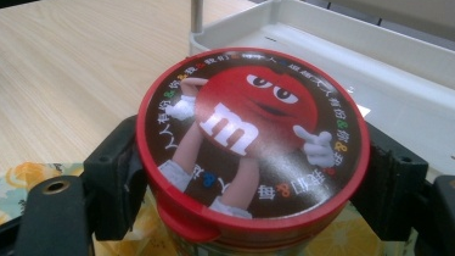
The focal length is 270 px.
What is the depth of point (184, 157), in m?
0.068
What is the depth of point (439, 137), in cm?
26.5
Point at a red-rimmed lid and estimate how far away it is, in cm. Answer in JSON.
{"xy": [253, 137], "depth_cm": 7.3}
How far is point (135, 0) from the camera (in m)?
0.512
